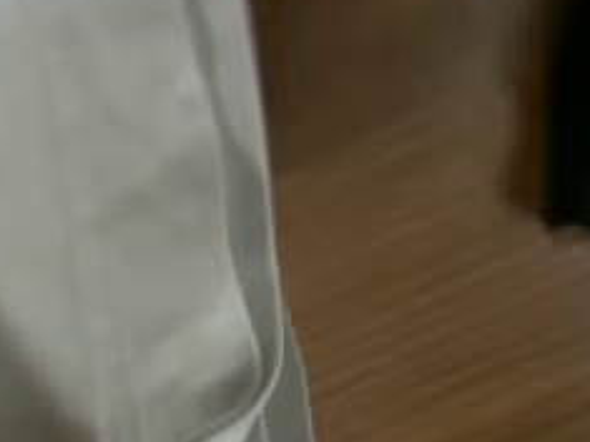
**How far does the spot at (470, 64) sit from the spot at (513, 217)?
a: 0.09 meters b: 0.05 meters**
b: 0.05 meters

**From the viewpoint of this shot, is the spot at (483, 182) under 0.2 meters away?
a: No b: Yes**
a: No

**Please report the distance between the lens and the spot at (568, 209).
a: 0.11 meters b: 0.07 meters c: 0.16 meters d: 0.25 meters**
d: 0.25 meters

